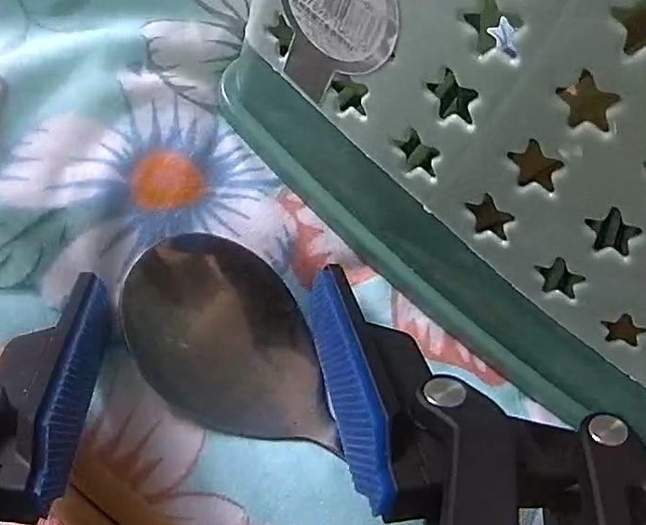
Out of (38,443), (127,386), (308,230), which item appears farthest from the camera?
(308,230)

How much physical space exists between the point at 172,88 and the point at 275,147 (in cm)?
2.9

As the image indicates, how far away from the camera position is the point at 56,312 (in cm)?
10.6

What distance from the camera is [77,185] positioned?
0.114 meters

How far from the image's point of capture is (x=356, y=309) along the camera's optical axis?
10.6cm

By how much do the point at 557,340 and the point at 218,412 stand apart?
6.8 centimetres

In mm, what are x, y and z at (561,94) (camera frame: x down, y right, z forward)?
(-23, 36, 77)

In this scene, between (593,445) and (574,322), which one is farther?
(574,322)

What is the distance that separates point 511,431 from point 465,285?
44 millimetres

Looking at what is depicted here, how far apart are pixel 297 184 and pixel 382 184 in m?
0.021

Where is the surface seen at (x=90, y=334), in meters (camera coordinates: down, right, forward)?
(0.014, -0.041, 0.096)

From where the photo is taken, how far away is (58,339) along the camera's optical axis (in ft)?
0.288

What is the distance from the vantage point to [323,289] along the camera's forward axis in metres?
0.113

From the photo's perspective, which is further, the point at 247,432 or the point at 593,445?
the point at 247,432

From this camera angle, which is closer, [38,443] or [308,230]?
[38,443]

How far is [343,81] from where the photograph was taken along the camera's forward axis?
4.13 inches

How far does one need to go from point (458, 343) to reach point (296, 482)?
0.045 meters

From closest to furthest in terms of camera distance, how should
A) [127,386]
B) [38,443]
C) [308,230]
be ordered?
[38,443], [127,386], [308,230]

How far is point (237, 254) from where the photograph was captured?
117 millimetres

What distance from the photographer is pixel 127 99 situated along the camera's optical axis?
0.401ft

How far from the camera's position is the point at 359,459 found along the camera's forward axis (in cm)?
8.5

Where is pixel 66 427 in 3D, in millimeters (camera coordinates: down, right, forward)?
(27, -37, 79)

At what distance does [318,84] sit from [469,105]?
0.111ft
